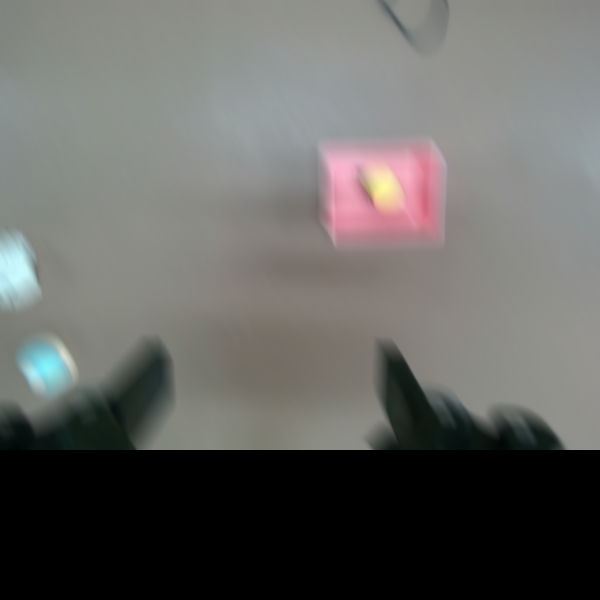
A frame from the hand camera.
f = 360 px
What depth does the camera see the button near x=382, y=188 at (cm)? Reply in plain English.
Looks like 45 centimetres.
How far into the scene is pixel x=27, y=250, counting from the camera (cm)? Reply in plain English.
Roughly 53 centimetres from the viewpoint.
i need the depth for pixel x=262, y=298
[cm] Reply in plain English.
Pixel x=262, y=298 sits about 56 centimetres away.
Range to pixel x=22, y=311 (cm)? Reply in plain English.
The camera is 56 centimetres from pixel x=22, y=311.
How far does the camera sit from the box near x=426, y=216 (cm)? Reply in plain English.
50 centimetres from the camera.
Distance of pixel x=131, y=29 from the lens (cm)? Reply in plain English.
That's 49 centimetres.
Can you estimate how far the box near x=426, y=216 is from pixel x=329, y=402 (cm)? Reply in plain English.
About 34 centimetres.
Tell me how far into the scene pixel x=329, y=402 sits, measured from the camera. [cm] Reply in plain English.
Approximately 59 centimetres.
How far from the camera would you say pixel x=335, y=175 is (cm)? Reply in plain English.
The depth is 52 centimetres.
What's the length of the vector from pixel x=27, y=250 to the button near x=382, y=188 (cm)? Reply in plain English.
Roughly 52 centimetres.
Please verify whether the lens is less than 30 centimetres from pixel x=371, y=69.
no
